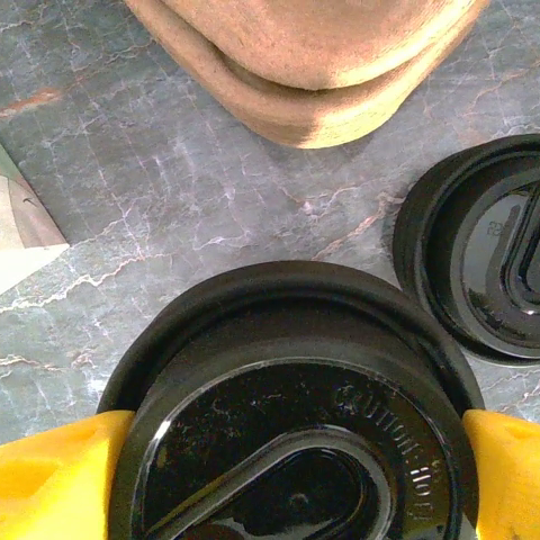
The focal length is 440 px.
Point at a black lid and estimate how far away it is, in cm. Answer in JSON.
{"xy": [302, 398], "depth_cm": 8.0}
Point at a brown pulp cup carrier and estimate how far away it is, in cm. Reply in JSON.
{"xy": [312, 72], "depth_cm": 10.0}
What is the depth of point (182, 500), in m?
0.082
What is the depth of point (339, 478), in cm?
8.5
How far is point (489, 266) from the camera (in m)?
0.152
